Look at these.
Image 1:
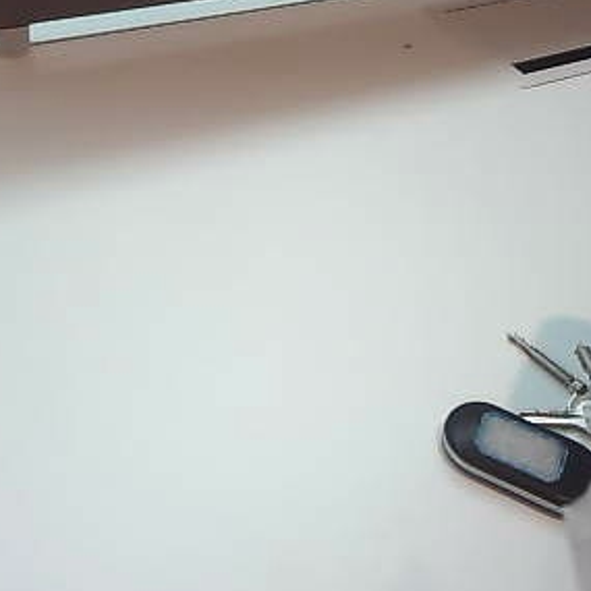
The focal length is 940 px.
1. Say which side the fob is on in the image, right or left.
right
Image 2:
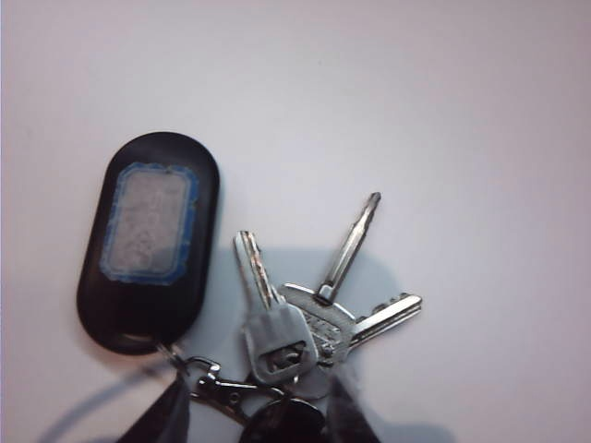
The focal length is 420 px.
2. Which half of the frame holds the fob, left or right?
left
